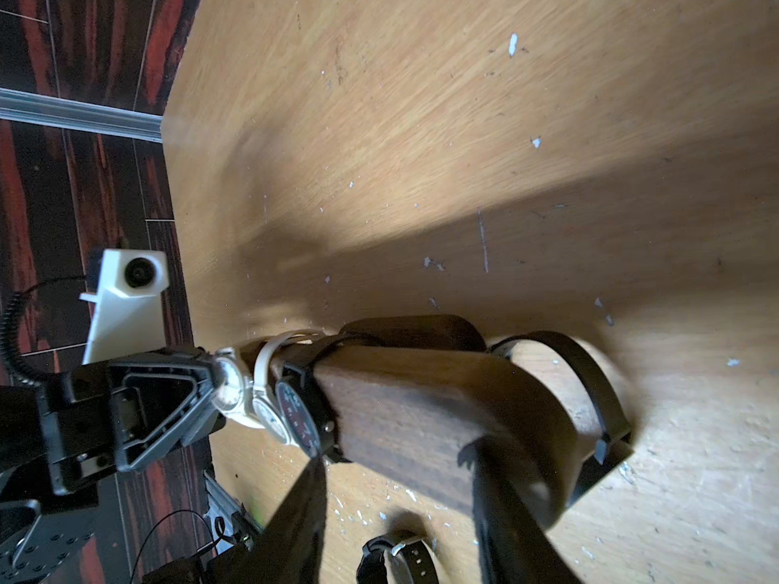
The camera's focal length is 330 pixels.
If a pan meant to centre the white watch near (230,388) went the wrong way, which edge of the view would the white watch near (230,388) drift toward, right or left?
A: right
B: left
B
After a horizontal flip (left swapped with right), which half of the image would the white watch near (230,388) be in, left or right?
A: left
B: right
B
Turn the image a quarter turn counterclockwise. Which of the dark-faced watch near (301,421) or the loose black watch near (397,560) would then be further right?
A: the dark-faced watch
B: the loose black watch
B
